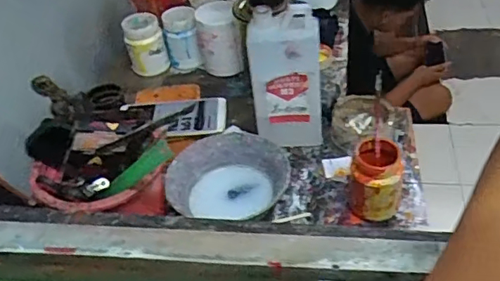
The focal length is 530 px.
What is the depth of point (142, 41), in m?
0.944
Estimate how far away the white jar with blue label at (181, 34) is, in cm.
96.6
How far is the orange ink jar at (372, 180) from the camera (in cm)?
68.5
